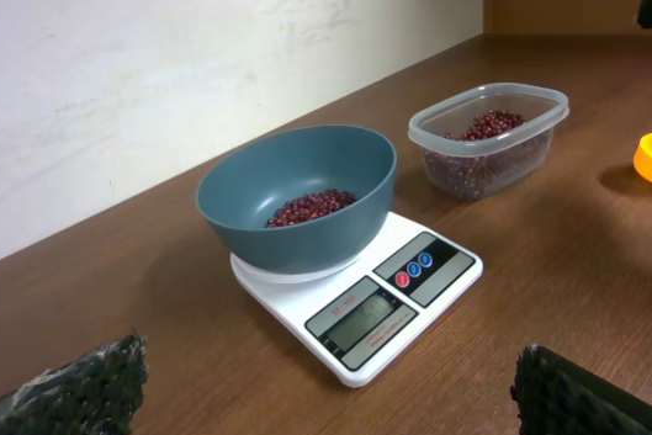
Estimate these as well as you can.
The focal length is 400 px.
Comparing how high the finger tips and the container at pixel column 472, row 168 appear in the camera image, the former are lower.
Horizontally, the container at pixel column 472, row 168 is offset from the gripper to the right.
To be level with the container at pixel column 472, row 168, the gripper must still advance 0.304 meters.
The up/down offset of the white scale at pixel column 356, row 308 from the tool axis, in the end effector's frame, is 0.122 meters down.
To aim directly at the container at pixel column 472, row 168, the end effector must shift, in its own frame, down.
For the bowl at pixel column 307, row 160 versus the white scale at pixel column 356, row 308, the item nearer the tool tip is the white scale.
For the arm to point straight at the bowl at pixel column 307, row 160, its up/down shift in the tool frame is 0.051 meters down.
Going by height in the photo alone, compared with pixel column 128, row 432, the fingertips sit higher.
